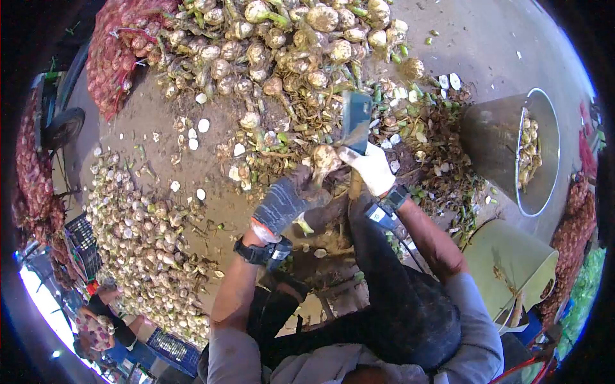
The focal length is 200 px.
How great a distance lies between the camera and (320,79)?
0.372 meters

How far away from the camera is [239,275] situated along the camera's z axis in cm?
31.5

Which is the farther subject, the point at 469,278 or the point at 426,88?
the point at 426,88

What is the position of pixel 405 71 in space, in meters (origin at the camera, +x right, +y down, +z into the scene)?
(0.264, -0.352, 0.422)

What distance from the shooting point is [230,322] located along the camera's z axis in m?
0.298

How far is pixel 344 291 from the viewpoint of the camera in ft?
2.271

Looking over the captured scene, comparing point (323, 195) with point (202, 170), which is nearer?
point (323, 195)

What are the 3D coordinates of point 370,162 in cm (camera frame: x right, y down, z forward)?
(11.2, -6.5, 35.6)

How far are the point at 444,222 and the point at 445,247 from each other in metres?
0.338

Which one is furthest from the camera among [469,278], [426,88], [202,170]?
[202,170]

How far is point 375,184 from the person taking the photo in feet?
1.199

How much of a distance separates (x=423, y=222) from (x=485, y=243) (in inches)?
18.12

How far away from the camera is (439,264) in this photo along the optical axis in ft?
1.052

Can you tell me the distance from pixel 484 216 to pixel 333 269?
2.189 feet

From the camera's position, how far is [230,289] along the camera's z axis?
1.016ft

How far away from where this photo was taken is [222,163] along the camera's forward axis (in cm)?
56.1

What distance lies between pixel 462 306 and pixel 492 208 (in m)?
0.619

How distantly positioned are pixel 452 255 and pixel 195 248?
0.866 metres

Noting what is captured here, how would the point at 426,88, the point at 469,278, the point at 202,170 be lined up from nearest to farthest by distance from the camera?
the point at 469,278 → the point at 426,88 → the point at 202,170

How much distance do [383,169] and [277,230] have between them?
22.5 cm

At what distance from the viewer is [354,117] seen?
0.323 meters

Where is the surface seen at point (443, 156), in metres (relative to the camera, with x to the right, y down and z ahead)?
(0.392, -0.121, 0.480)

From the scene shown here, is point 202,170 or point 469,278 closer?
point 469,278
